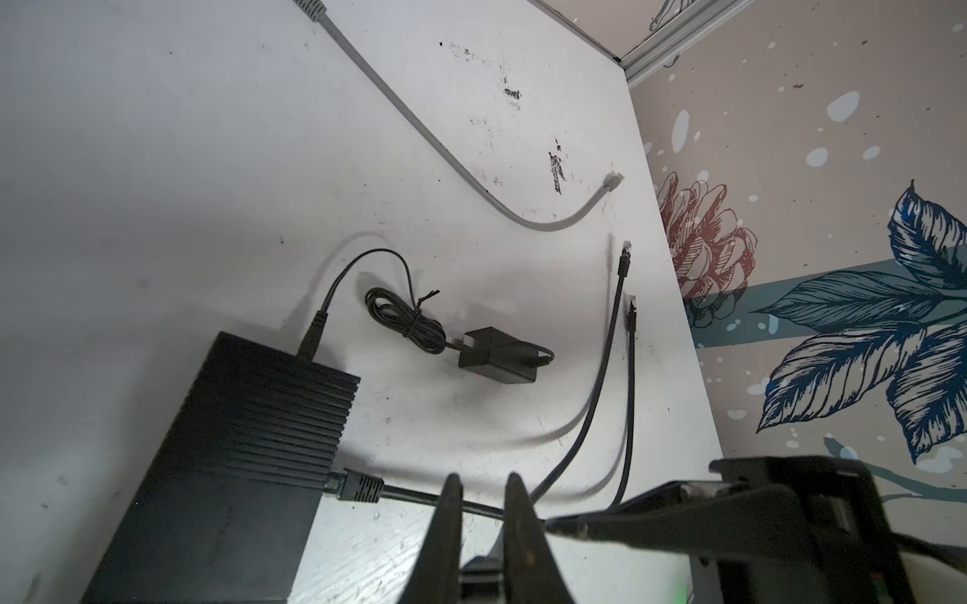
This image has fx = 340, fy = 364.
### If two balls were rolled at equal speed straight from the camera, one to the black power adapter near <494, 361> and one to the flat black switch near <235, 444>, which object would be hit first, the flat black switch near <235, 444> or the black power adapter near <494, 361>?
the flat black switch

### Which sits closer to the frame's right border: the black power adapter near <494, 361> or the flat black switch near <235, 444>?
the black power adapter

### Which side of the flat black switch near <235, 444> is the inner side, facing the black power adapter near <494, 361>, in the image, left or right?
right

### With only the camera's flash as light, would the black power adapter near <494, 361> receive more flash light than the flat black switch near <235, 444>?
no

